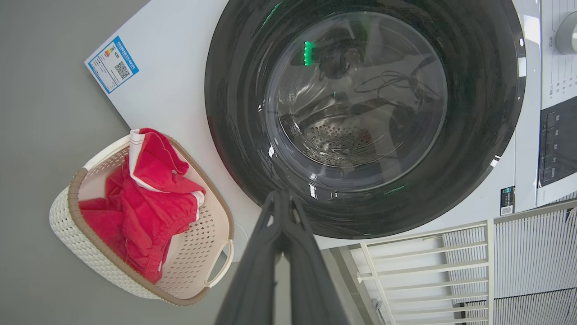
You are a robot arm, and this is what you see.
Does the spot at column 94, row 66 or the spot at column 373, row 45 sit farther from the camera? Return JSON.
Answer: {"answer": "spot at column 94, row 66"}
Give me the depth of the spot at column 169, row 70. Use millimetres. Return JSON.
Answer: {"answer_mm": 373}
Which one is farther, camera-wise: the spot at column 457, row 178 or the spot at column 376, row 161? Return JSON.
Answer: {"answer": "spot at column 376, row 161"}
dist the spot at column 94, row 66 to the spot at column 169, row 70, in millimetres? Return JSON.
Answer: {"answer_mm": 169}
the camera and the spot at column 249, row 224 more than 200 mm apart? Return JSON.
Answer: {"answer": true}
